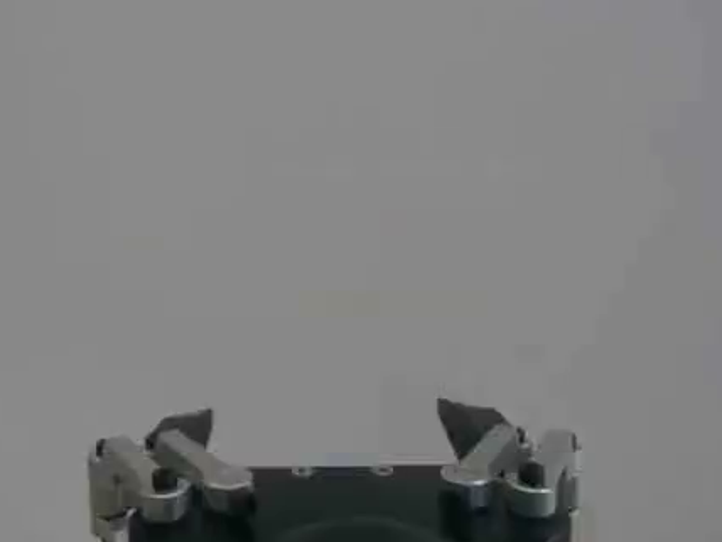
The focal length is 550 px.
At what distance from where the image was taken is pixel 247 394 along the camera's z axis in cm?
37.3

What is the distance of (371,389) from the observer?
0.39 m

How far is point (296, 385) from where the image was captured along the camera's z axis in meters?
0.38

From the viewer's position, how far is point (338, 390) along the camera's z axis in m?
0.39

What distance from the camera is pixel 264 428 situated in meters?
0.38

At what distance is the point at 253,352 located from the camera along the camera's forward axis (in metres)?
0.37
